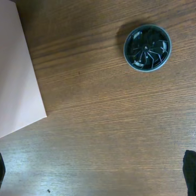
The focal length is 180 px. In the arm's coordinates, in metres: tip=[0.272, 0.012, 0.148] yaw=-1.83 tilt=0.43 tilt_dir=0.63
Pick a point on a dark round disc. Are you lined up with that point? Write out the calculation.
Dark round disc: at (147, 47)
Going straight down, the gripper lands at: (128, 105)
Gap right in the image ≈ 0.023 m
Gap up in the image ≈ 0.073 m
Image right, in the arm's axes = (cos(yaw), sin(yaw)) = (cos(-1.83), sin(-1.83)) = (-0.256, -0.967)
Image up, in the arm's axes = (-sin(yaw), cos(yaw)) = (0.967, -0.256)
Move = gap right * image right + gap up * image up = 0.023 * (-0.256, -0.967) + 0.073 * (0.967, -0.256) = (0.065, -0.041) m
Target = tip + move = (0.272, 0.012) + (0.065, -0.041) = (0.337, -0.029) m
Length of the move = sqrt(0.065^2 + (-0.041)^2) = 0.077 m
Lined up (within 0.02 m)? 0.077 >= 0.02, so no
